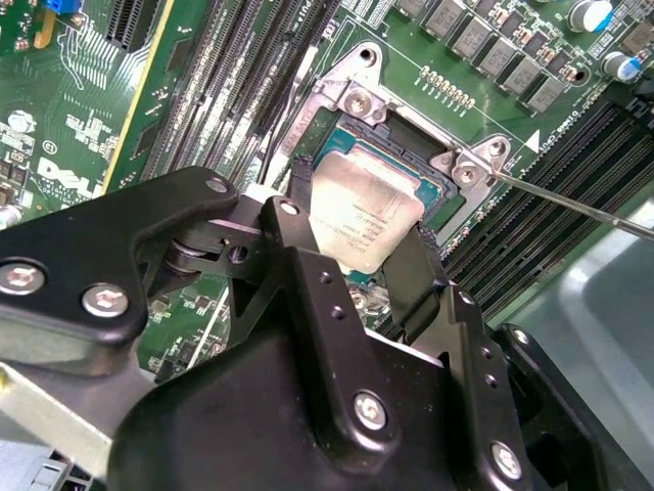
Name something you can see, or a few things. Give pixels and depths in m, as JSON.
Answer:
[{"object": "black-framed square socket", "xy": [411, 157], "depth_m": 0.143}]

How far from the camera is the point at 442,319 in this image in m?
0.110

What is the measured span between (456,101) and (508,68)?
0.059 ft

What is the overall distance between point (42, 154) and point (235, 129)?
7.6cm

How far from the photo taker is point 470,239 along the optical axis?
0.164 meters

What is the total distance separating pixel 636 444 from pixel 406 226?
9.7 cm

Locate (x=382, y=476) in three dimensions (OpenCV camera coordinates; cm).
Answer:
(0.9, 3.5, 6.0)

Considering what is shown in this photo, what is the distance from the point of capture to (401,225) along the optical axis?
150 mm

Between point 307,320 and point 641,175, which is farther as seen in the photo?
point 641,175

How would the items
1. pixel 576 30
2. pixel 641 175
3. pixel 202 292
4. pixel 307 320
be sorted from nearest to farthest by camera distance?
pixel 307 320, pixel 576 30, pixel 641 175, pixel 202 292

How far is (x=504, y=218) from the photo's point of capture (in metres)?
0.154

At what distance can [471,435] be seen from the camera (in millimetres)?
69

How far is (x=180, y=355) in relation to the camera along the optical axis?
0.683 ft

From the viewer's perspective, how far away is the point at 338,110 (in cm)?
13.7

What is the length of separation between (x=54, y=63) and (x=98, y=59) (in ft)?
0.050

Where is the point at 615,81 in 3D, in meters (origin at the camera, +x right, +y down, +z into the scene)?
(0.094, -0.052, 0.129)

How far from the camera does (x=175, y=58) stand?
0.116 metres

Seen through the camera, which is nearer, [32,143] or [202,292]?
[32,143]
